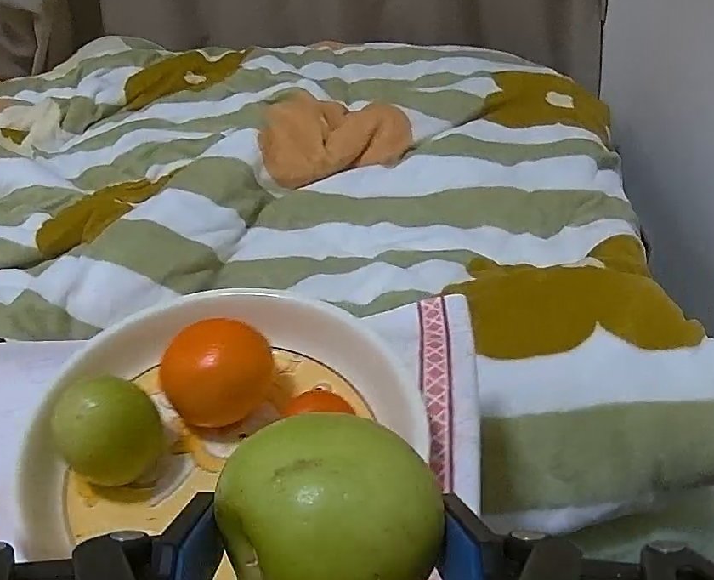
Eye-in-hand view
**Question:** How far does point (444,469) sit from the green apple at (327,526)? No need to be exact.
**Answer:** 193 mm

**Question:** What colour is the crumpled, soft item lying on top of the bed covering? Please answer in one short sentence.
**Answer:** The crumpled item is a peachy orange colour.

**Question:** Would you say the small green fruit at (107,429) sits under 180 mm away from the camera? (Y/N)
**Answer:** N

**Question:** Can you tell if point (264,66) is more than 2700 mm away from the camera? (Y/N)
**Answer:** N

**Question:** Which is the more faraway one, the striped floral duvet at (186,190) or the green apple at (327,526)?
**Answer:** the striped floral duvet

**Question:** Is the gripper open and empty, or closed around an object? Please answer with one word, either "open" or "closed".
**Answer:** Closed

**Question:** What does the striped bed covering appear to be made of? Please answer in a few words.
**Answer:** Soft fabric

